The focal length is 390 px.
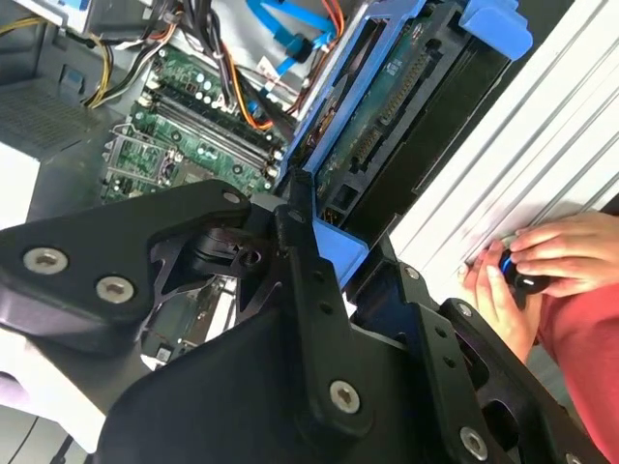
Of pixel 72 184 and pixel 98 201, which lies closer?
pixel 72 184

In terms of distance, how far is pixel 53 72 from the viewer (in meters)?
0.40

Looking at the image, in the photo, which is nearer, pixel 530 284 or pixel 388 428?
pixel 388 428

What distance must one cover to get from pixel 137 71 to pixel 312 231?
36.5 cm

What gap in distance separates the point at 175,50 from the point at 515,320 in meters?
0.50

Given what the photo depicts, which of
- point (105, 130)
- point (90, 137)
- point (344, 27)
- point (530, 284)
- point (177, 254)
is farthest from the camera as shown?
point (530, 284)

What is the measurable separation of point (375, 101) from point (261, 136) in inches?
11.94

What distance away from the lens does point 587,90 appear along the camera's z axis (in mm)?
405

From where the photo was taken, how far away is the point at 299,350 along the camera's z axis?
0.07 meters

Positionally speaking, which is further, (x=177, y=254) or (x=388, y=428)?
(x=177, y=254)

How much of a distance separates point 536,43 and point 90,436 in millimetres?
283

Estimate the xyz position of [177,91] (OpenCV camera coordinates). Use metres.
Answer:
(-0.134, -0.143, 0.393)

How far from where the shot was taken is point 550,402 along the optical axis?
3.60 inches

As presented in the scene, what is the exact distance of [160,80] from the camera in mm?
393

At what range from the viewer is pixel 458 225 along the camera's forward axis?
0.49m

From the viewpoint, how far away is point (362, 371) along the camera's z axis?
69 mm

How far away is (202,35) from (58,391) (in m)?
0.32

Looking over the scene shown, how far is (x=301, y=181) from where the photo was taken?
14.6 cm

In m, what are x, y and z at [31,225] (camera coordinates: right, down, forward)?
(-0.050, -0.001, 0.069)

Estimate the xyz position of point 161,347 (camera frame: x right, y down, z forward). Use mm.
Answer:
(-147, 118, 384)

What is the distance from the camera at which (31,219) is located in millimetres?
327

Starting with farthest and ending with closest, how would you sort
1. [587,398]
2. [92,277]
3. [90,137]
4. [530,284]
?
[587,398] → [530,284] → [90,137] → [92,277]

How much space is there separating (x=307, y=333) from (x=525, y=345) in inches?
20.86
